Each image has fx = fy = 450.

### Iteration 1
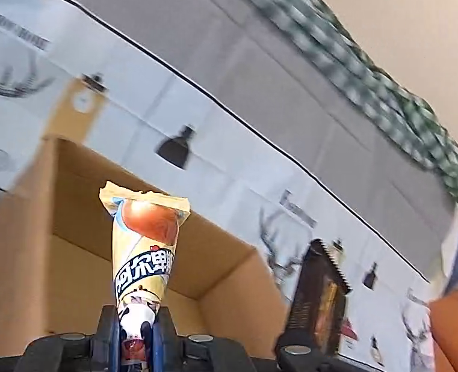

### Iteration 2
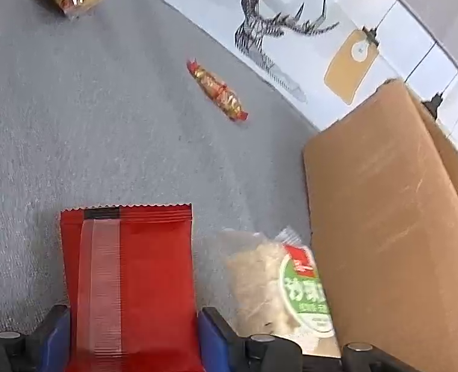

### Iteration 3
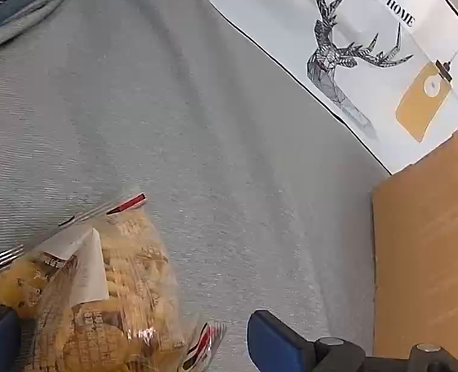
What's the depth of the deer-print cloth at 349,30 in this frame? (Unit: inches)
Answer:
21.6 in
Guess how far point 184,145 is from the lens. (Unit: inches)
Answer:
10.7 in
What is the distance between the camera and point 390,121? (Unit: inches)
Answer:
22.9 in
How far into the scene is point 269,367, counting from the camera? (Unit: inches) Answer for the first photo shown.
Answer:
3.7 in
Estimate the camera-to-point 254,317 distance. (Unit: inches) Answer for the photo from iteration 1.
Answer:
18.8 in
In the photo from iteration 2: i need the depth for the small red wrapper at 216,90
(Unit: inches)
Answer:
15.2 in
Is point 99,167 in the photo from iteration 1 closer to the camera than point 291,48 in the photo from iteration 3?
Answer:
Yes
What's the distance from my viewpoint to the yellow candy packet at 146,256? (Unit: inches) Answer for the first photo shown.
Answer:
5.8 in
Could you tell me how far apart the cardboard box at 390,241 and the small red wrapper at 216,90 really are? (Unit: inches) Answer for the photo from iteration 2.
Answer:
7.6 in
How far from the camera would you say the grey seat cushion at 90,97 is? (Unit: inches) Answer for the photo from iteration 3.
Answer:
9.5 in
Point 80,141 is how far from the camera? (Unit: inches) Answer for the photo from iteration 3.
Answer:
8.6 in
